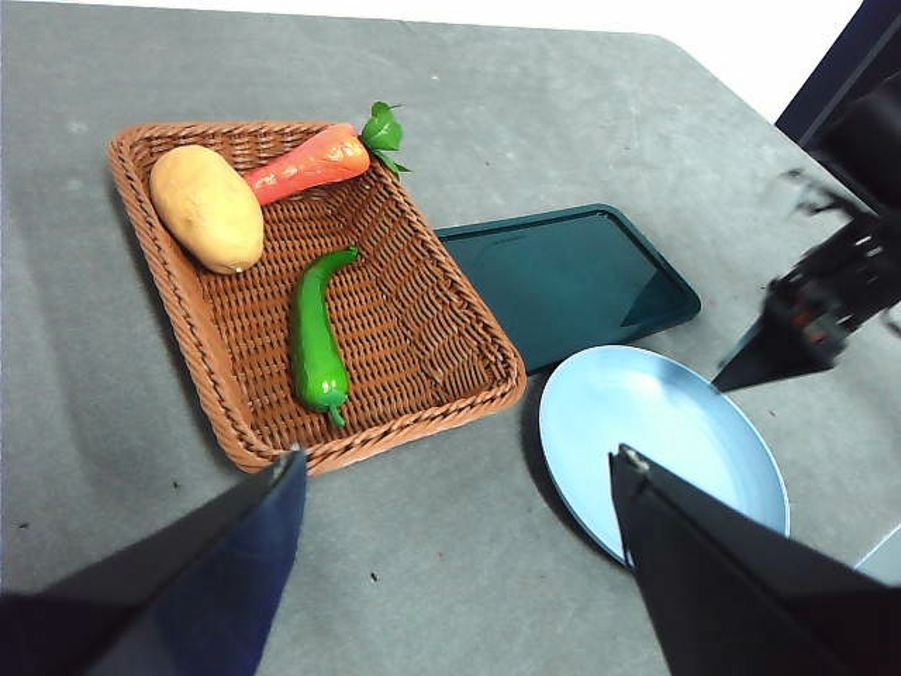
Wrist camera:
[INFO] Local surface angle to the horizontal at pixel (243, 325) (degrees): 5°
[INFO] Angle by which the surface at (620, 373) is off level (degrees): 37°
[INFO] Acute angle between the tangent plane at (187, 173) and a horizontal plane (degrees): 19°
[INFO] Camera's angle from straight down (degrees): 44°
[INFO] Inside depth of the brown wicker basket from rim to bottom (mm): 52 mm
